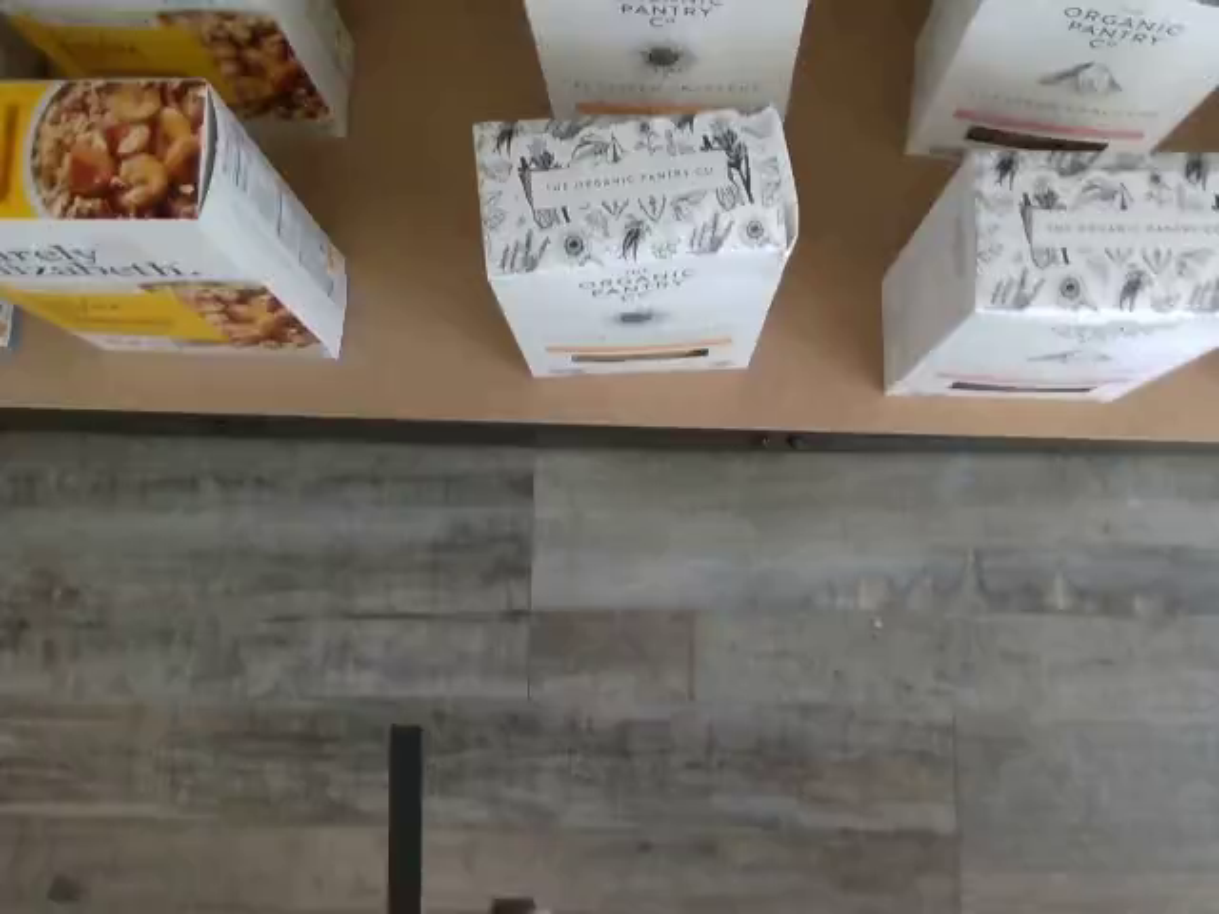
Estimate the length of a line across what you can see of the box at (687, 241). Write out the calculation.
Real size: about 12.1 cm
Edge pixels: (487, 253), (795, 236)
Apparent size = sqrt((795 - 487)^2 + (253 - 236)^2) = 308 px
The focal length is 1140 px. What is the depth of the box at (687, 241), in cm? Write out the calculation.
Depth = focal length * real size / apparent size = 1140 * 12.1 / 308 = 44.8 cm
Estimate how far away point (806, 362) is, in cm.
62.7
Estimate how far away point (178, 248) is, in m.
0.459
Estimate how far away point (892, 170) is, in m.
0.642
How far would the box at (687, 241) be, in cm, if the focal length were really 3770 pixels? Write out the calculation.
Depth = focal length * real size / apparent size = 3770 * 12.1 / 308 = 148.1 cm
